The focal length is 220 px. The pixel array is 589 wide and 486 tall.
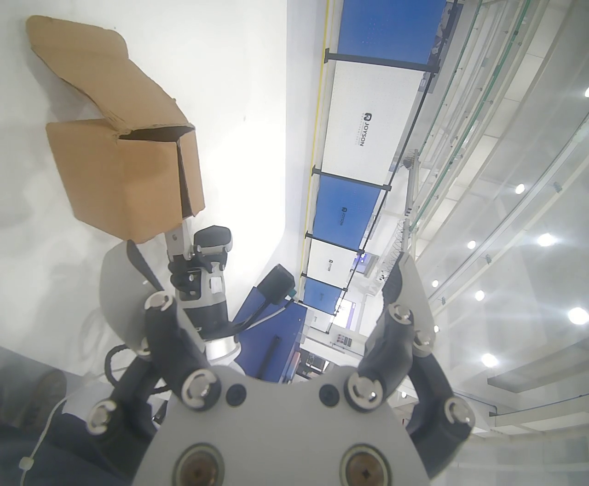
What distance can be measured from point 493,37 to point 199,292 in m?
6.324

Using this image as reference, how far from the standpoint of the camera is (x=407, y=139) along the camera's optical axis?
2.632 metres

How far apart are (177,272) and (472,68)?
6.368 m

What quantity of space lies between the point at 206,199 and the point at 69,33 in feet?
0.797

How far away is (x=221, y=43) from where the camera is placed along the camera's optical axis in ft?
0.922

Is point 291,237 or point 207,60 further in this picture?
point 291,237

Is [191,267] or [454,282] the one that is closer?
[191,267]

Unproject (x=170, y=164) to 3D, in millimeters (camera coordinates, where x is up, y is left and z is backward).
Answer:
(62, 91, -170)

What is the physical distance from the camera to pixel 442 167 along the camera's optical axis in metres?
5.063

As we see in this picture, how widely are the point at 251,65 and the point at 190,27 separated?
0.142 meters

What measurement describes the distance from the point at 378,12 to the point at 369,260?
17.773 feet

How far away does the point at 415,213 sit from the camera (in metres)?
5.947

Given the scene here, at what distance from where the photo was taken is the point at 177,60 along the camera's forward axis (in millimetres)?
234

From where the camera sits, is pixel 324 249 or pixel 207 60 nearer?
pixel 207 60

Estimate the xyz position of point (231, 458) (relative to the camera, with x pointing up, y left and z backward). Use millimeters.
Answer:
(-49, 13, -47)

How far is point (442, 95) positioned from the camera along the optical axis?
4.392 metres

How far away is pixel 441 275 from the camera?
551.3cm

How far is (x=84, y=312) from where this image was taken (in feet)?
0.743

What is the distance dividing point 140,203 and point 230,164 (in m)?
0.259

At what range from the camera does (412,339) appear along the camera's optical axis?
7.8cm

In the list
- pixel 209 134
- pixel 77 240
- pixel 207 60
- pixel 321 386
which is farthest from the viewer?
pixel 209 134

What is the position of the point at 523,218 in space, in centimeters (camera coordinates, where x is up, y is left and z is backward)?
(42.2, -411.5, -353.6)

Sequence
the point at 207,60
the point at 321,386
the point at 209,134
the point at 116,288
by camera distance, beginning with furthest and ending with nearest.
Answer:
the point at 209,134 → the point at 207,60 → the point at 116,288 → the point at 321,386
